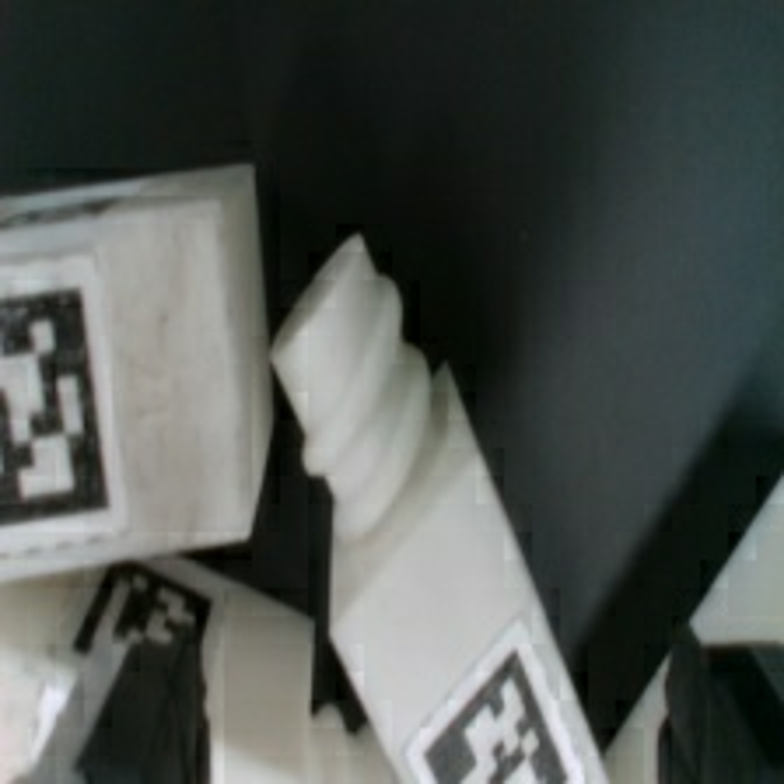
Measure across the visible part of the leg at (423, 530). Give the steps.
True size ~ 3.0 cm
Edges: (332, 567), (498, 502)
Size in pixels = sqrt((498 - 332)**2 + (567 - 502)**2) = 178 px
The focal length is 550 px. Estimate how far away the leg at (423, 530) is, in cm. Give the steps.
Depth = focal length * true size / size in pixels = 550 * 3.0 / 178 = 9.3 cm
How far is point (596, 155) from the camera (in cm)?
11.4
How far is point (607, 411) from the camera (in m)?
0.12
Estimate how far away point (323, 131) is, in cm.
10.8
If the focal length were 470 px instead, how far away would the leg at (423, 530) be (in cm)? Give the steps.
Depth = focal length * true size / size in pixels = 470 * 3.0 / 178 = 7.9 cm
